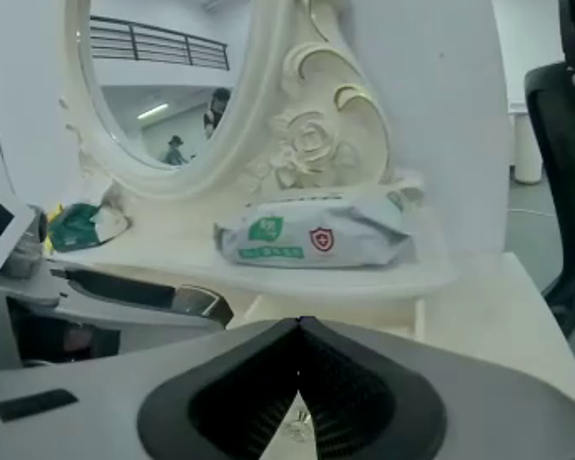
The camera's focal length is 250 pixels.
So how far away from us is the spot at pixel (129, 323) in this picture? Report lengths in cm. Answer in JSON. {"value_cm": 11.2}
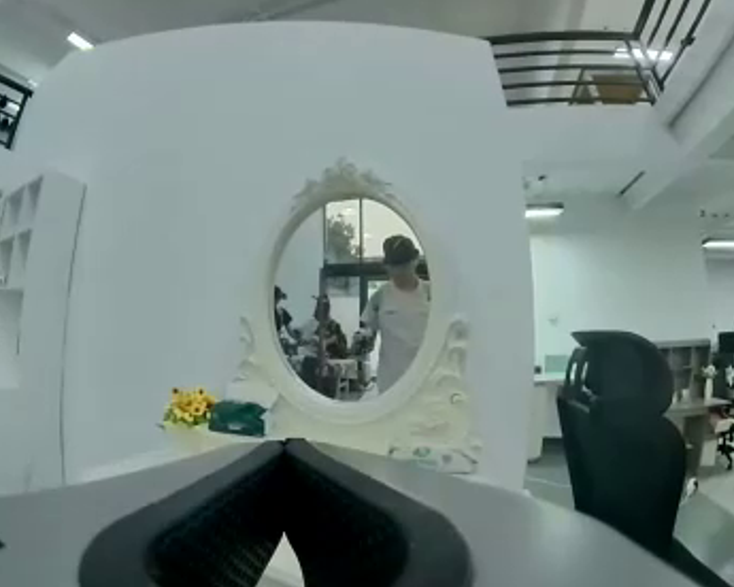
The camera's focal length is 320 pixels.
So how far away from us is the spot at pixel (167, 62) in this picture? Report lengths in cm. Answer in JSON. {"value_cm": 124.0}
